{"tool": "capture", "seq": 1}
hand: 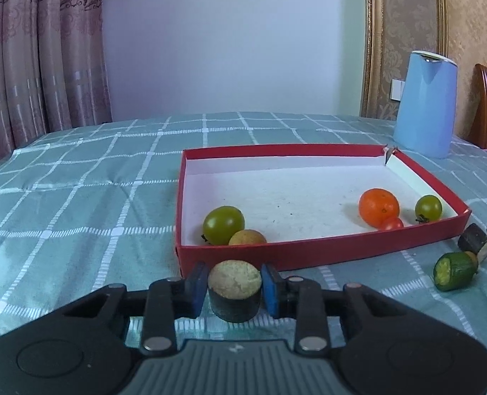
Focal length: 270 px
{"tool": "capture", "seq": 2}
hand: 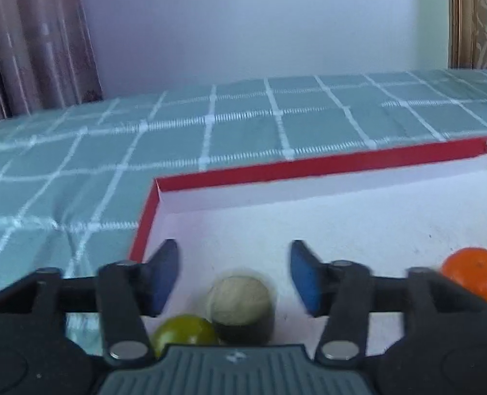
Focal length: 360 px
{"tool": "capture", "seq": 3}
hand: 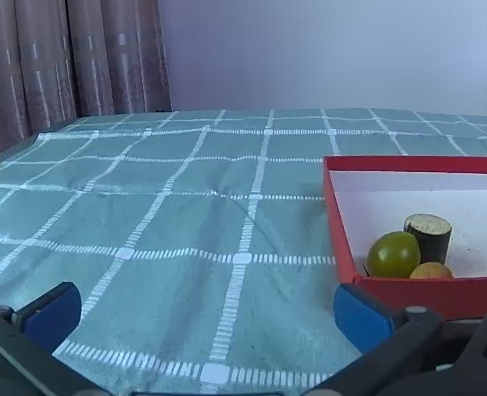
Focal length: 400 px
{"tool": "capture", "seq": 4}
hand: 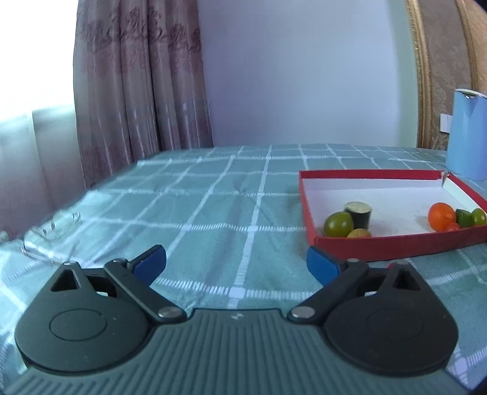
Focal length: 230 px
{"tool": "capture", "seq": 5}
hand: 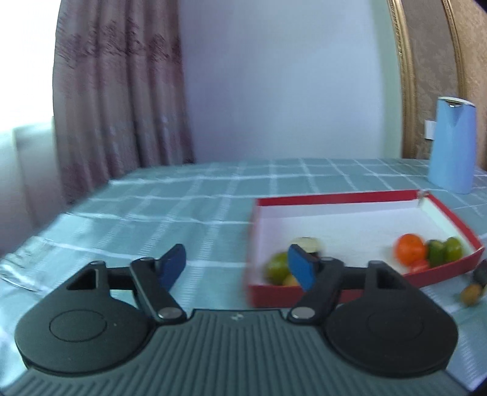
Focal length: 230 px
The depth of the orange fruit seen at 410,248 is 200 millimetres.
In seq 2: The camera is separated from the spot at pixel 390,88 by 526 millimetres.
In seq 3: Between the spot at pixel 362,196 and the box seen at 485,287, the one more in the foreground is the box seen at 485,287.
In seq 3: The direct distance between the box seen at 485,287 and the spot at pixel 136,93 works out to 1247 millimetres.
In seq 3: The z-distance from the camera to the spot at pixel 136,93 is 1258 millimetres.
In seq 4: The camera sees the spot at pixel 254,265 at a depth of 216 millimetres.
